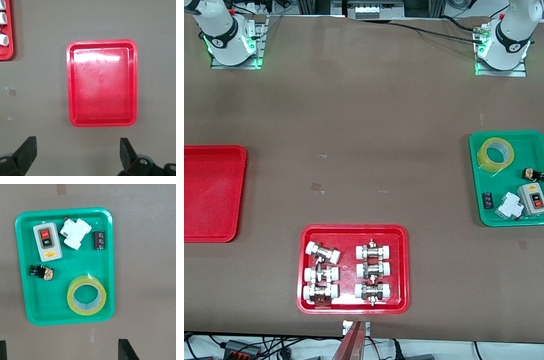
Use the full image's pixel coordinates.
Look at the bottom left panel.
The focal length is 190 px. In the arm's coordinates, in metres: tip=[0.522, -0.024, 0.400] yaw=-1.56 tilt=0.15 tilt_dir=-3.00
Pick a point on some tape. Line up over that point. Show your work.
Tape: pixel (86, 294)
Spot straight below the gripper: (68, 261)
Error right in the picture ≈ 0.052 m
Error up in the picture ≈ -0.107 m
Picture right, in the arm's axes = (cos(yaw), sin(yaw)) = (cos(-1.56), sin(-1.56)) = (0.011, -1.000)
Picture up, in the arm's axes = (-sin(yaw), cos(yaw)) = (1.000, 0.011)
Move = error right × picture right + error up × picture up = 0.052 × (0.011, -1.000) + (-0.107) × (1.000, 0.011) = (-0.106, -0.053) m
New position = tip + move = (0.522, -0.024) + (-0.106, -0.053) = (0.416, -0.077) m
Length of the move = √((-0.106)² + (-0.053)²) = 0.119 m
Lined up already (within 0.02 m)? 0.119 ≥ 0.02, so no
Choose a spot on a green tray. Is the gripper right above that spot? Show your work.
Green tray: pixel (23, 275)
Spot straight below the gripper: (68, 261)
Error right in the picture ≈ -0.129 m
Error up in the picture ≈ -0.032 m
Picture right, in the arm's axes = (cos(yaw), sin(yaw)) = (cos(-1.56), sin(-1.56)) = (0.011, -1.000)
Picture up, in the arm's axes = (-sin(yaw), cos(yaw)) = (1.000, 0.011)
Move = error right × picture right + error up × picture up = -0.129 × (0.011, -1.000) + (-0.032) × (1.000, 0.011) = (-0.033, 0.129) m
New position = tip + move = (0.522, -0.024) + (-0.033, 0.129) = (0.489, 0.105) m
Length of the move = √((-0.033)² + 0.129²) = 0.133 m
Lined up (within 0.02 m)? 0.133 ≥ 0.02, so no
